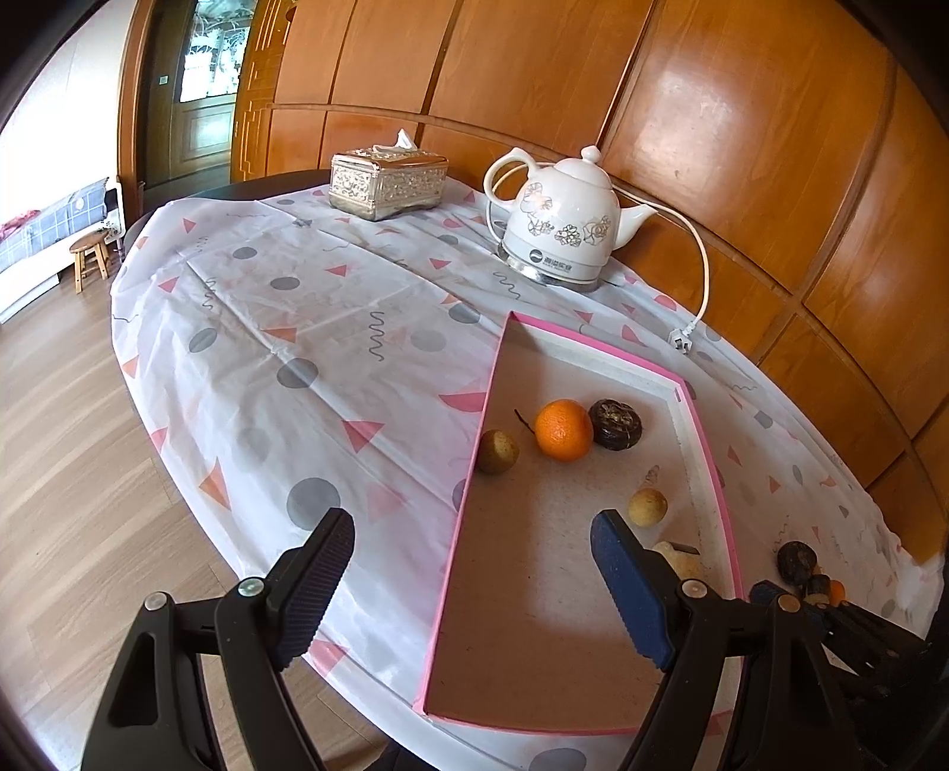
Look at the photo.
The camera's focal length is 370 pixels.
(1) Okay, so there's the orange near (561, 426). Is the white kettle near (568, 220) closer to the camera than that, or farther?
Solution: farther
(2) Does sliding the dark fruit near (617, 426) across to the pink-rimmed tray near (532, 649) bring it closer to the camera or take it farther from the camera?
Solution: closer
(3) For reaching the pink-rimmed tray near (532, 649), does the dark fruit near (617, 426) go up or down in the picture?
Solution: down
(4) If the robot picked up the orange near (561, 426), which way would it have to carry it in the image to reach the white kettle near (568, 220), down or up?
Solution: up
